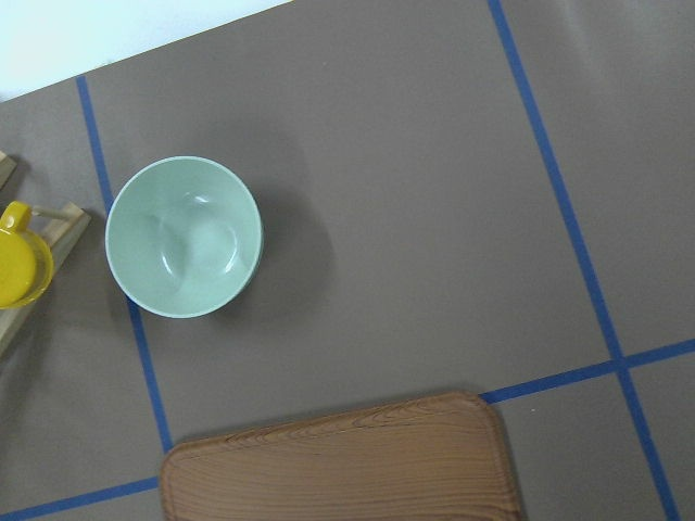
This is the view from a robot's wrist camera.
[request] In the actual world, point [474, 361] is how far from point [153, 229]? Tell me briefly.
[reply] About 306 mm apart.
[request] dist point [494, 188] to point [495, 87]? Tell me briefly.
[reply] roughly 92 mm
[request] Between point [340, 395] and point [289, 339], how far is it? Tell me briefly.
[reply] The distance is about 68 mm.
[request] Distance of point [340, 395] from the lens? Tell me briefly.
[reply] 446 mm.
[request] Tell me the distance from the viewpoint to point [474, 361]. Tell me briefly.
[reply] Its depth is about 433 mm.
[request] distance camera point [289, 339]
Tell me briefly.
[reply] I'd estimate 457 mm.
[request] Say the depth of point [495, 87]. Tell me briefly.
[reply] Its depth is about 450 mm.
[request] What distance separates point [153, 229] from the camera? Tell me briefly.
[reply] 455 mm.
